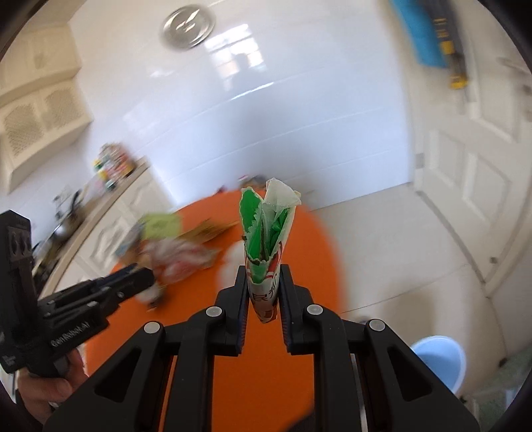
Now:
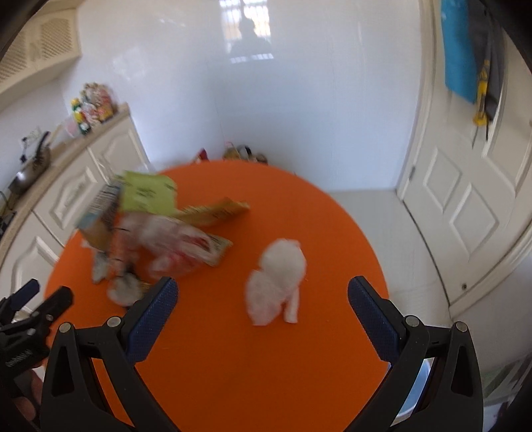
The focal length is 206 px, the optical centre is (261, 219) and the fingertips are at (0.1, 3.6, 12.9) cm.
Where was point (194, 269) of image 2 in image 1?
[193, 272]
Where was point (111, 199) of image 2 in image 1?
[137, 234]
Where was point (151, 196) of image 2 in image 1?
[163, 226]
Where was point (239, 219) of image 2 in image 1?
[228, 232]
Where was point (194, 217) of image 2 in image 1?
[190, 235]
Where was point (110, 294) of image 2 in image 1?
[140, 299]
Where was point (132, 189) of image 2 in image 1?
[150, 224]
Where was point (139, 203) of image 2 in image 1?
[155, 233]
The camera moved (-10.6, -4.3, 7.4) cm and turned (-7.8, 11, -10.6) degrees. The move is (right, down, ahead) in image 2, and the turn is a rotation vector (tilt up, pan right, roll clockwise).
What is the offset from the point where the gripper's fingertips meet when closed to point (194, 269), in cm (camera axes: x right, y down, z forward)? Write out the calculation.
In image 1: (193, 272)
Lens distortion: small
Without the rotation = (193, 272) rotated by (7.8, -11, 10.6) degrees = (141, 228)
Parallax in x = 141 - 194 = -53 px
Pixels from centre = 141 - 261 = -120 px
Depth = (focal length × move right - pixels from centre × move ahead) / parallax = (206 × (-10.6) - (-120) × 7.4) / (-53) = (-2183.6 - (-888)) / (-53) = -1295.6 / (-53) = 24.4 cm
Right of the camera ≈ -8.4 cm
Down from the camera ≈ 6.3 cm
Offset = (right, down, depth) - fingertips = (-8.4, 6.3, 24.4) - (0.1, 3.6, 12.9) = (-8.5, 2.7, 11.5) cm
Between the fingers? no
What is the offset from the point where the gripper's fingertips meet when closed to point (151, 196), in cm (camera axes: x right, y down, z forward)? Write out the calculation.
In image 1: (163, 226)
Lens distortion: large, but it mostly cancels out here
Without the rotation = (163, 226) rotated by (7.8, -11, 10.6) degrees = (111, 172)
Parallax in x = 111 - 151 = -40 px
Pixels from centre = 111 - 261 = -150 px
Depth = (focal length × move right - pixels from centre × move ahead) / parallax = (206 × (-10.6) - (-150) × 7.4) / (-40) = (-2183.6 - (-1110)) / (-40) = -1073.6 / (-40) = 26.8 cm
Right of the camera ≈ -16.1 cm
Down from the camera ≈ -3.4 cm
Offset = (right, down, depth) - fingertips = (-16.1, -3.4, 26.8) - (0.1, 3.6, 12.9) = (-16.2, -7.0, 13.9) cm
Between the fingers? no
